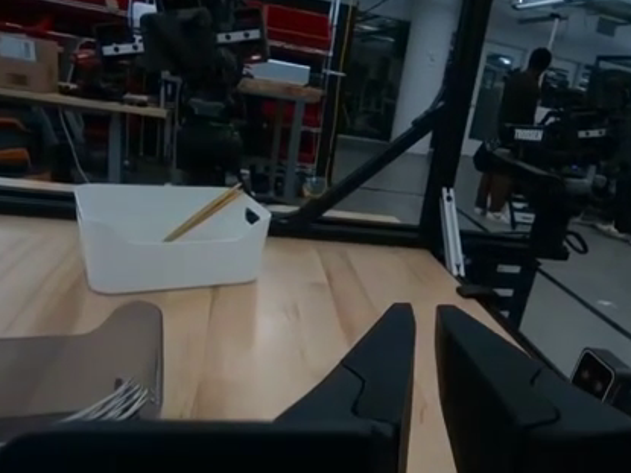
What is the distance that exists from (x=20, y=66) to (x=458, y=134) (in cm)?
249.0

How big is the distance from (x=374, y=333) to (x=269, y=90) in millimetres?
2571

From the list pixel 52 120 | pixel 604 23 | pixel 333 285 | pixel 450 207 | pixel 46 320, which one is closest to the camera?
pixel 46 320

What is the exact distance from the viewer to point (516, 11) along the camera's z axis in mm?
4907

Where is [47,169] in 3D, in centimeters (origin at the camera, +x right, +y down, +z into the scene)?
(-136.0, -34.3, 275.1)

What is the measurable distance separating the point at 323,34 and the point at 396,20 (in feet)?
4.338

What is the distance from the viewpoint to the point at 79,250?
0.628 m

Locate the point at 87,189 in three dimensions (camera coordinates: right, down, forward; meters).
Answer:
(-0.247, -0.051, 0.580)

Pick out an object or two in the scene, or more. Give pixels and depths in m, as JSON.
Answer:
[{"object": "gold utensil", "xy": [206, 210], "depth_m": 0.630}]

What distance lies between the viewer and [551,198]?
32.12 inches

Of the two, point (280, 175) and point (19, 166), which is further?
point (280, 175)

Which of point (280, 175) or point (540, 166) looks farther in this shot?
point (280, 175)

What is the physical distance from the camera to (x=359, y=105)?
5203 mm

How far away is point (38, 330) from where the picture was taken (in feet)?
1.488

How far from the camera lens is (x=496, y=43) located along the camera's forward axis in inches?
193.92

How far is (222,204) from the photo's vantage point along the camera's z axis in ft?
2.097

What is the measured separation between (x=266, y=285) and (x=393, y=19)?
5049mm

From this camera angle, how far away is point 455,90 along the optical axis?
73.9cm
